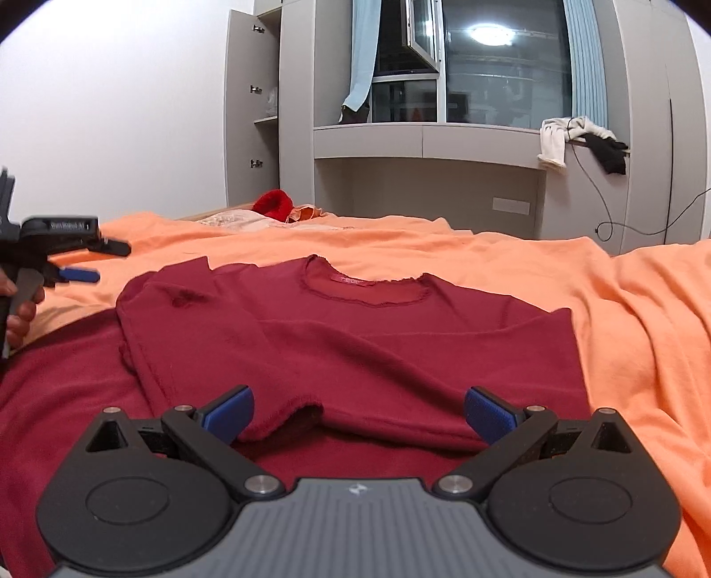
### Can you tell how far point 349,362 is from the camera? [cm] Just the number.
24.0

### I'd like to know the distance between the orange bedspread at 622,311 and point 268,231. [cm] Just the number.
65.4

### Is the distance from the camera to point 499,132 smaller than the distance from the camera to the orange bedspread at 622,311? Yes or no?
No.

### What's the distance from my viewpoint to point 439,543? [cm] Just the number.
4.7

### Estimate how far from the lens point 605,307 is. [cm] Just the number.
28.9

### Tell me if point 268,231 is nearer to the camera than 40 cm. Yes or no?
No.

